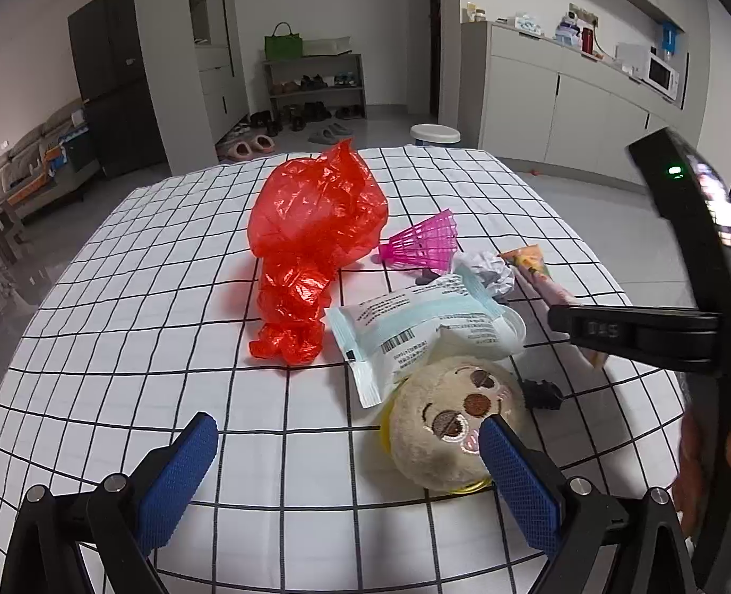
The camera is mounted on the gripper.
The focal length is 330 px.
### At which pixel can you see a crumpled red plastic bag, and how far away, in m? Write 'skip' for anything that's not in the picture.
(x=315, y=250), 0.210 metres

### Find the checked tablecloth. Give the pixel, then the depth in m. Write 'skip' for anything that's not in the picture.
(x=137, y=309), 0.254 metres

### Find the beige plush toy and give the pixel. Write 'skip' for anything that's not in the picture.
(x=450, y=420)

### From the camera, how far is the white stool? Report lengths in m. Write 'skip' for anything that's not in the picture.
1.438

